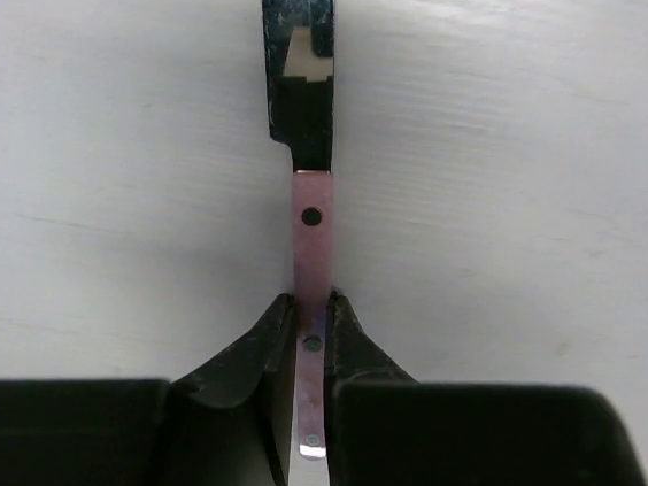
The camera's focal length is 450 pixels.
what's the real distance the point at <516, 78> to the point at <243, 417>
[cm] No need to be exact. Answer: 10 centimeters
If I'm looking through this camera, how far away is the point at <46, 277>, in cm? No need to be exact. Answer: 14 centimeters
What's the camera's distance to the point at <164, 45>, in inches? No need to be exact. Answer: 4 inches
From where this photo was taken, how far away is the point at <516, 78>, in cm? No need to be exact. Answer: 11 centimeters
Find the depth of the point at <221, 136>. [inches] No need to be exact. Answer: 5 inches
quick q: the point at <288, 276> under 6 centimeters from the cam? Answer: no
